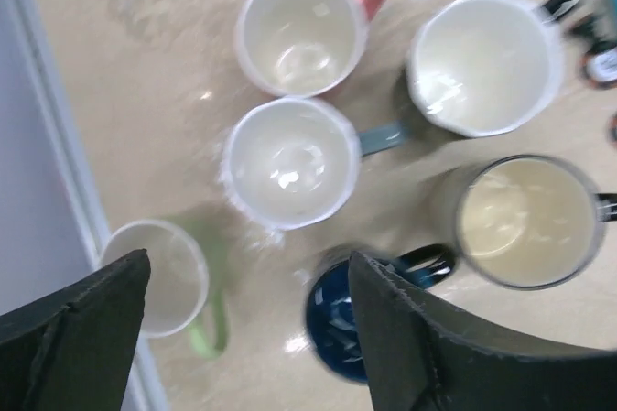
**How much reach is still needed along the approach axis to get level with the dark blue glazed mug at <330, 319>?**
About 3.7 cm.

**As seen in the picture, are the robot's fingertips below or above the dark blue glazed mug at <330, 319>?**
Above.

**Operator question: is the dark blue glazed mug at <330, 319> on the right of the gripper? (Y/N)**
Y

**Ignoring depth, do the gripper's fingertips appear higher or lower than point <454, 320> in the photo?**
Higher.

